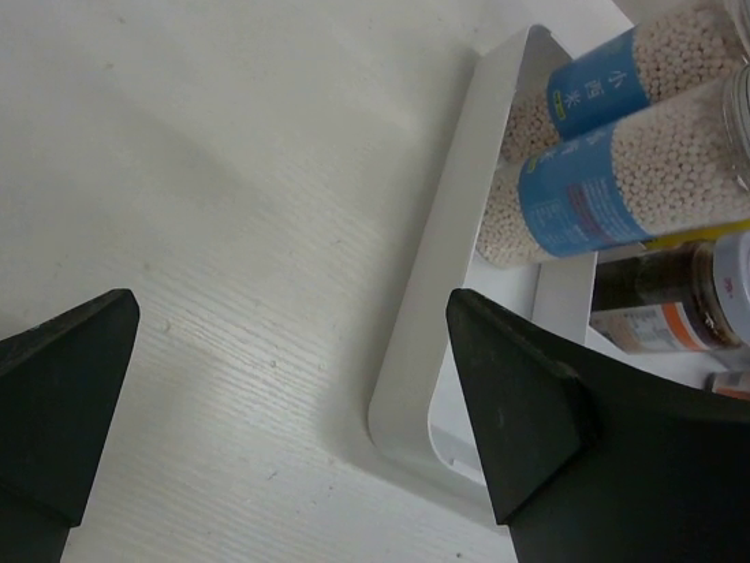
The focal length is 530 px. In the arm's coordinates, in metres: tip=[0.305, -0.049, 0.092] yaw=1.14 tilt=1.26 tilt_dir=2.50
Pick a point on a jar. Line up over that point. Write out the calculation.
Jar: pixel (664, 170)
Going straight down, the gripper lands at: (188, 337)
Offset right in the image: about 0.156 m
Offset up in the image: about 0.064 m
Image right, in the arm's axes = (cos(yaw), sin(yaw)) = (cos(1.14), sin(1.14)) = (0.418, 0.909)
Image up, in the arm's axes = (-sin(yaw), cos(yaw)) = (-0.909, 0.418)
Move = offset right * image right + offset up * image up = 0.156 * (0.418, 0.909) + 0.064 * (-0.909, 0.418) = (0.007, 0.169) m
Goal = tip + move = (0.305, -0.049) + (0.007, 0.169) = (0.312, 0.120) m
Distance to move = sqrt(0.007^2 + 0.169^2) = 0.169 m
Lined up before moving (within 0.02 m)? 0.169 >= 0.02, so no
